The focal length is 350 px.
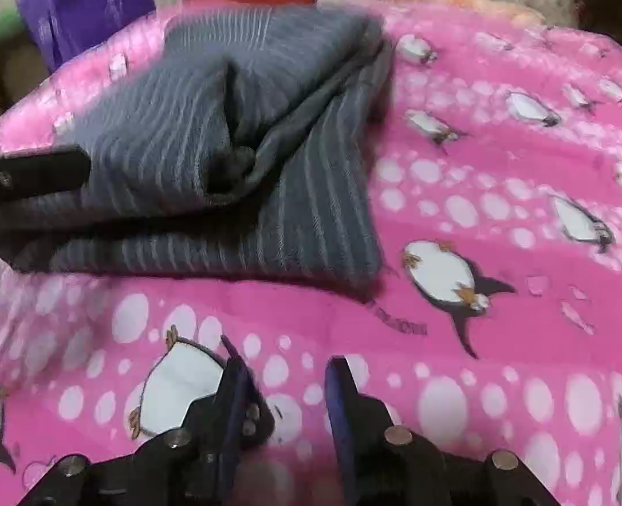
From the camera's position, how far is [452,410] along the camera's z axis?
107 mm

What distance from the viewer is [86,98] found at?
1.142ft

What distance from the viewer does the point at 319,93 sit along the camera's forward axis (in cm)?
17.5

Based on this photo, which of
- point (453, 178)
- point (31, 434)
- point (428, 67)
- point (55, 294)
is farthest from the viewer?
point (428, 67)

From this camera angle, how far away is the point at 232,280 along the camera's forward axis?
0.472 feet

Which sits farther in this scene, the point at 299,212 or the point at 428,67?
the point at 428,67

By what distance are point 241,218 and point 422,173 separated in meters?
0.11

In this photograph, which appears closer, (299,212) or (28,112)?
(299,212)

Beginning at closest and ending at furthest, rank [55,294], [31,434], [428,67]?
[31,434]
[55,294]
[428,67]

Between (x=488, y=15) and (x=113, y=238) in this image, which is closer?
(x=113, y=238)

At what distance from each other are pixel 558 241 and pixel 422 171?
8.9 cm

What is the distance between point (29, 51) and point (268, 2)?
172.6 centimetres

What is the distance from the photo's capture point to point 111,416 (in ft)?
0.34

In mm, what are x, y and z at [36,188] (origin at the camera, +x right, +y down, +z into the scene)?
(-97, -26, 97)

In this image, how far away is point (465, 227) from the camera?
16.7 centimetres

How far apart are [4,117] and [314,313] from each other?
2.007 feet

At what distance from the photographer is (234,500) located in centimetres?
8.9

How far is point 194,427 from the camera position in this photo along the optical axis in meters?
0.08

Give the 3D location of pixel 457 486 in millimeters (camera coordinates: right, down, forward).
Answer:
(36, 53, 64)

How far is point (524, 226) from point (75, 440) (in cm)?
23.5

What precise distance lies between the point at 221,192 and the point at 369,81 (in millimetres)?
128

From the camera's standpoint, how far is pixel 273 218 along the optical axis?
0.448 ft

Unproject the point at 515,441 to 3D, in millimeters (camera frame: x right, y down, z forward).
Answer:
(74, 64, 96)
